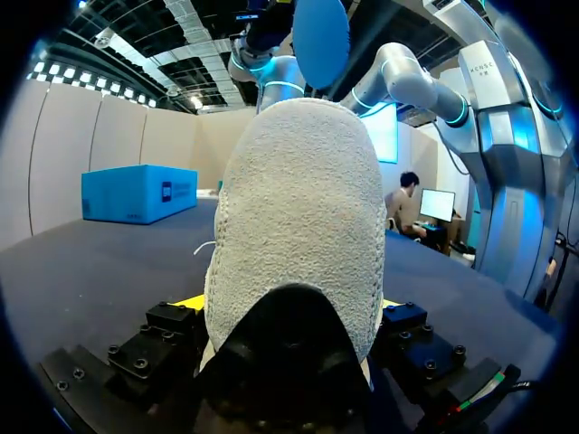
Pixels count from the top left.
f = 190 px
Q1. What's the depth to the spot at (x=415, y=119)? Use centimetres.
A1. about 309.8 centimetres

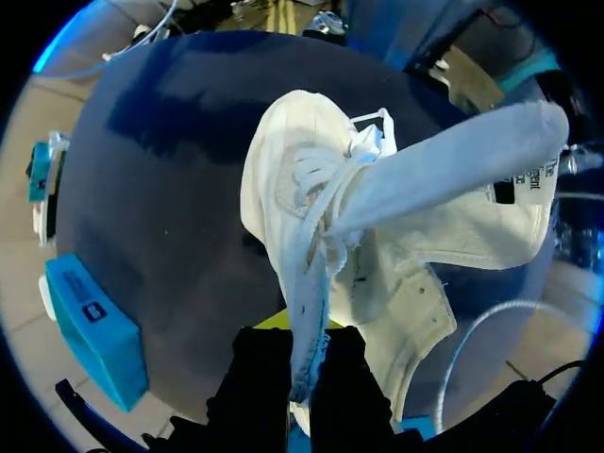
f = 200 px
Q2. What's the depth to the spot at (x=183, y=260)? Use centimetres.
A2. about 26.8 centimetres

